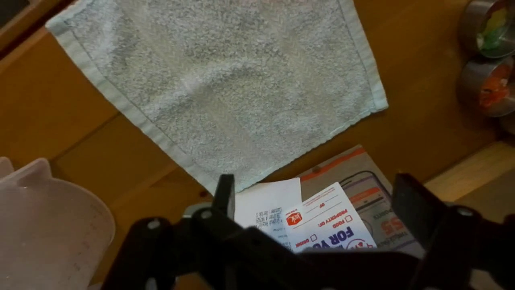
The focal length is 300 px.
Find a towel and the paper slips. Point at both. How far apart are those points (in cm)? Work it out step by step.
Towel: pixel (241, 88), depth ≈ 28.8 cm
Paper slips: pixel (329, 222), depth ≈ 27.1 cm
Difference across the image ≈ 15.0 cm
Depth difference = 28.8 - 27.1 = 1.7 cm
Total distance = √(difference across the image² + depth difference²) = √(15.0² + 1.7²) = 15.1 cm
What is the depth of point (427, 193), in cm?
13.2
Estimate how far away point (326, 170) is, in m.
0.32
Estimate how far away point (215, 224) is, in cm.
10.9
